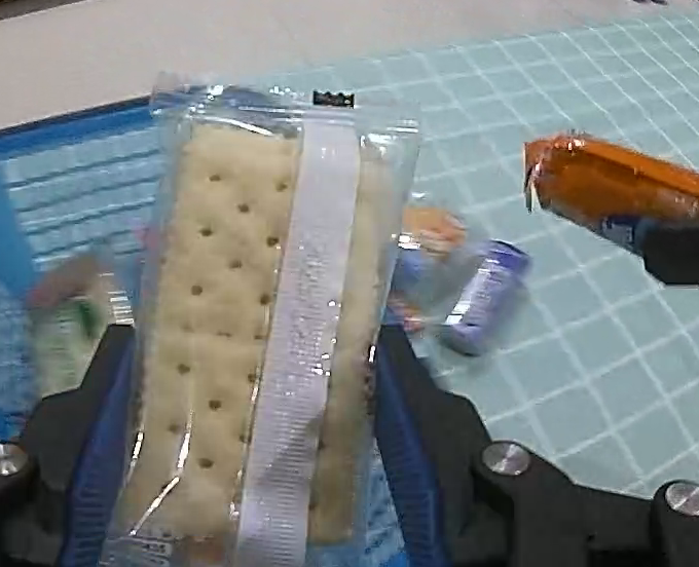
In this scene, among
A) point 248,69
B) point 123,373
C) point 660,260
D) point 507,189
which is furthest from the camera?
point 248,69

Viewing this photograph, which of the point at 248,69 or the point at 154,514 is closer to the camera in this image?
the point at 154,514

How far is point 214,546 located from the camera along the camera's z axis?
4.14 inches

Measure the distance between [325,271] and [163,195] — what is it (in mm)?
34

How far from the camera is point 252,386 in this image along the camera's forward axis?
10.9 cm

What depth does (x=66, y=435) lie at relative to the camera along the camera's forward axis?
0.081 meters

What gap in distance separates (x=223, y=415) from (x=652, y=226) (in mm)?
114

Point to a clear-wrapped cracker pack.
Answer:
(266, 338)

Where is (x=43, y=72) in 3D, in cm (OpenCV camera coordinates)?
(-64.5, -43.7, 117.3)

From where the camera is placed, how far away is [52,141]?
0.276 meters

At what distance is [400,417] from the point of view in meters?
0.097

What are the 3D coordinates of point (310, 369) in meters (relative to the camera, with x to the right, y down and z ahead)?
(-0.007, 0.015, 0.112)

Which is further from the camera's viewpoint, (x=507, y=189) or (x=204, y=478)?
(x=507, y=189)

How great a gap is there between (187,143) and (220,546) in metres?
0.077

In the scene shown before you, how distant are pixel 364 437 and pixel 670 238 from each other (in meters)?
0.092

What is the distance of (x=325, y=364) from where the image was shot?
0.371 ft

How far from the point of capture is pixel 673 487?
0.077 m

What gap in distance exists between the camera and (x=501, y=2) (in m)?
1.512

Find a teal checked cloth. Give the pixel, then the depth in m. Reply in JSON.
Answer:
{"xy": [651, 375], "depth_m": 0.372}
